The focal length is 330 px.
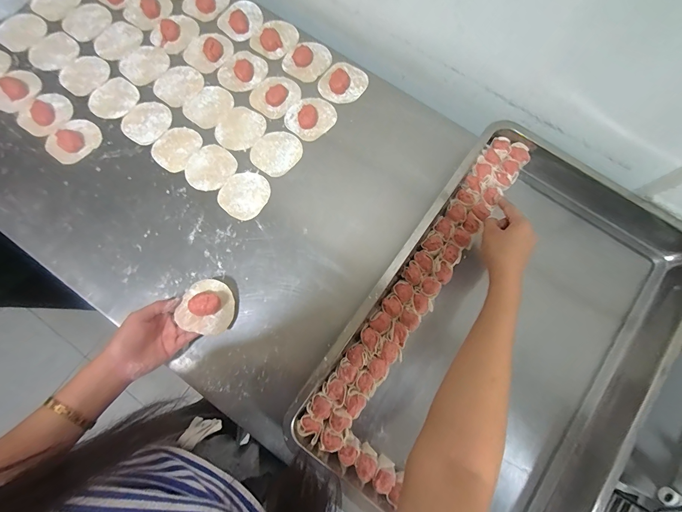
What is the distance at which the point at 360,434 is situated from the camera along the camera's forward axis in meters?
0.467

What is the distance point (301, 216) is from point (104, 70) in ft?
1.543

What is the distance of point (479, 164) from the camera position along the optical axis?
0.537 meters

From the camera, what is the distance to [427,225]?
49.0cm

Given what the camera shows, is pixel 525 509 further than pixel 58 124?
No

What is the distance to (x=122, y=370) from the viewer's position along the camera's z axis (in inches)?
15.76

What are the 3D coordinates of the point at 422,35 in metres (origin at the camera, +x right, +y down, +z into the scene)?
(0.132, -0.360, 0.531)

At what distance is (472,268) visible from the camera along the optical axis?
0.598 metres

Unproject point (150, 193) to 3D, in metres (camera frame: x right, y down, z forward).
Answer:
(-0.321, -0.105, 0.550)

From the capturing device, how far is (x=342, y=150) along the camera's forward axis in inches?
22.56

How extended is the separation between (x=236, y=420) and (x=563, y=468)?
46.5cm

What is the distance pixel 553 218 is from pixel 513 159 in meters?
0.262

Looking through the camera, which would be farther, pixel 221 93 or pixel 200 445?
pixel 221 93

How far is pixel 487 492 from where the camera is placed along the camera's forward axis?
274 mm

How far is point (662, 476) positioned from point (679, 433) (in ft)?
0.251

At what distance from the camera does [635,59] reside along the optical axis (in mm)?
442

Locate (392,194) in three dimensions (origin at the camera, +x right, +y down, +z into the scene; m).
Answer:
(0.089, -0.106, 0.564)

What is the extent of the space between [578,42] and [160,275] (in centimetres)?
71.1

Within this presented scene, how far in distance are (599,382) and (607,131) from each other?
15.10 inches

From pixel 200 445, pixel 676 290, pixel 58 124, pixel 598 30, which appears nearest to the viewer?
pixel 200 445

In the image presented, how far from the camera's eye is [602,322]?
521mm

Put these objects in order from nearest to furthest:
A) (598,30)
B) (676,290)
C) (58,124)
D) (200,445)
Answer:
(200,445)
(598,30)
(676,290)
(58,124)

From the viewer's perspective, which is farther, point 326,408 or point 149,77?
point 149,77
